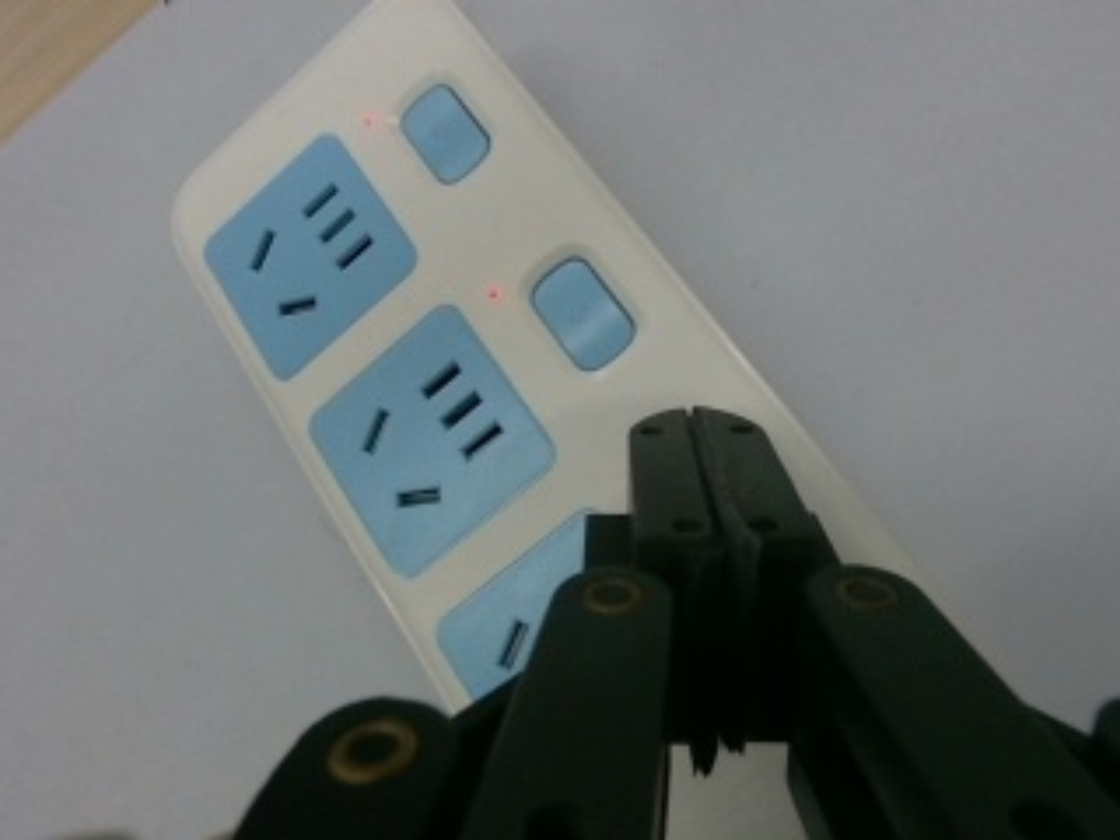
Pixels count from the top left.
I need the length of the blue switch button seen at column 575, row 306. Answer in centimeters. Use a full sentence.
=> Along its longest axis, the blue switch button seen at column 575, row 306 measures 1.8 cm.
need width of the blue switch button seen at column 575, row 306
Answer in centimeters. Use a full sentence.
=> The real width of the blue switch button seen at column 575, row 306 is roughly 1.0 cm.
Give an estimate of the distance between the power strip seen at column 463, row 320 and the blue switch button seen at column 575, row 306. Answer in centimeters. Use a full sentence.
=> The real-world distance between the power strip seen at column 463, row 320 and the blue switch button seen at column 575, row 306 is approximately 1.9 cm.
